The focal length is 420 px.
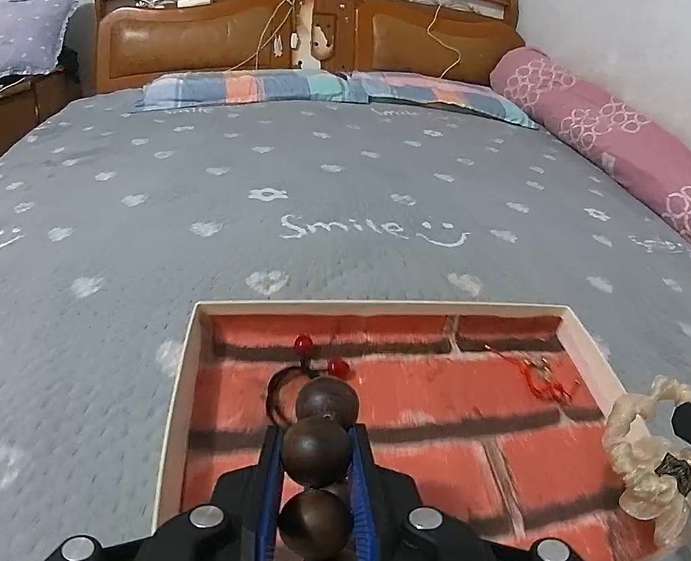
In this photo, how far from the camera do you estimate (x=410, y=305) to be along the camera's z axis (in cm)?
33.8

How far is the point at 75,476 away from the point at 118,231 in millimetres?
340

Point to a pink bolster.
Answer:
[689,201]

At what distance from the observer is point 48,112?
1.202 metres

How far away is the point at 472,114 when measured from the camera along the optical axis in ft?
4.211

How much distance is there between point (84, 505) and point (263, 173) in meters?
0.555

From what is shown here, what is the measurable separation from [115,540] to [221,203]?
1.478ft

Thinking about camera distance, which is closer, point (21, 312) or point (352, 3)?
point (21, 312)

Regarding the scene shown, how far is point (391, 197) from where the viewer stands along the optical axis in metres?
0.612

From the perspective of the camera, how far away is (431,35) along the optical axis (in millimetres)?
1491

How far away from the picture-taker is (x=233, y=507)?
0.074 meters

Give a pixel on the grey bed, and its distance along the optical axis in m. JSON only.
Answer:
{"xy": [111, 229], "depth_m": 0.476}

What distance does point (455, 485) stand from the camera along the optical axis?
238 millimetres

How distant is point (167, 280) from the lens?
393 mm

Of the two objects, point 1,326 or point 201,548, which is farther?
point 1,326

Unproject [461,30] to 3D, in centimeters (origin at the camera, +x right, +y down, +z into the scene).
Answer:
(50.0, -106.3, 150.5)

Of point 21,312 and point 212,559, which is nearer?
point 212,559

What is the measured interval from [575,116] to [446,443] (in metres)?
1.268

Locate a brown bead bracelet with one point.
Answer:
[318, 494]

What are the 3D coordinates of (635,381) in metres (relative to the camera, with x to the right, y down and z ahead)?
(0.290, 0.088, 0.336)
